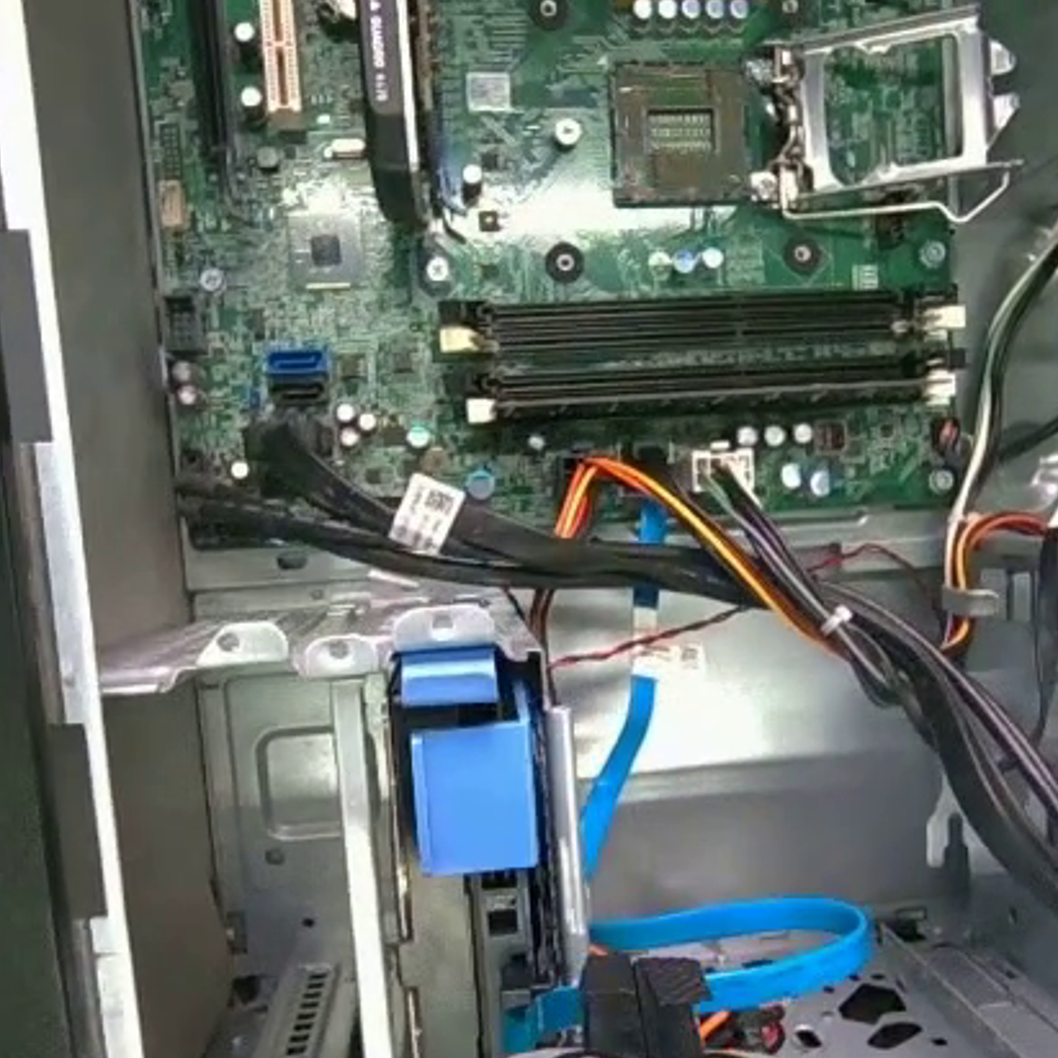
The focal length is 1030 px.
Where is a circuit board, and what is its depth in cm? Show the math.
Location: (595, 122)
Edge pixels: (160, 253), (948, 253)
Size in the image = 948 - 160 = 788 px
Physical size ≈ 24.3 cm
Distance from the camera = focal length · physical size / size in the image = 1030 · 24.3 / 788 = 31.8 cm
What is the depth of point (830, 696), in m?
0.353
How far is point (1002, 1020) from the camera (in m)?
0.293
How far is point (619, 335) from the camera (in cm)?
31.1
